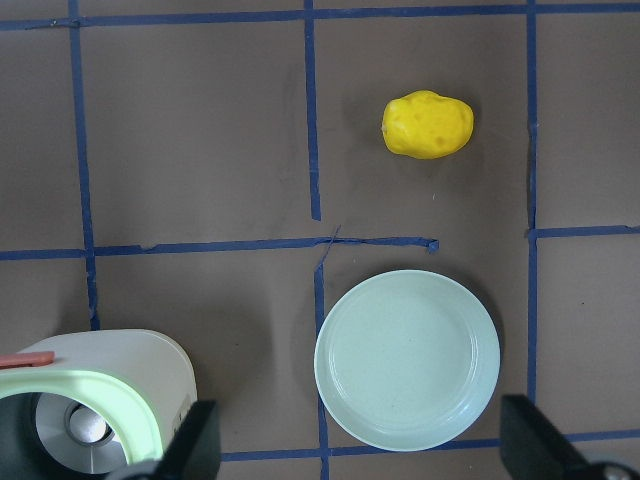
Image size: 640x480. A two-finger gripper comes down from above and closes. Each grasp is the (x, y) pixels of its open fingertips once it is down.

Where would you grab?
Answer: [[422, 169], [428, 85]]

